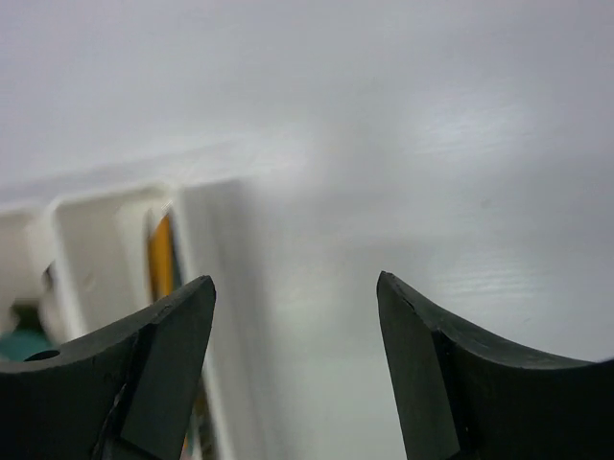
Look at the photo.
The photo places the spot at pixel 277,103 at a depth of 26.7 cm.
The direct distance between the spot at pixel 230,127 and the spot at pixel 327,250 works out to 11.4 cm.
The range from the camera to the spot at pixel 265,172 is 27.7 cm.
The distance from the camera to the spot at pixel 247,321 comes out to 29.8 cm.
Relative to the camera, the spot at pixel 132,20 sits at a depth of 27.8 cm.
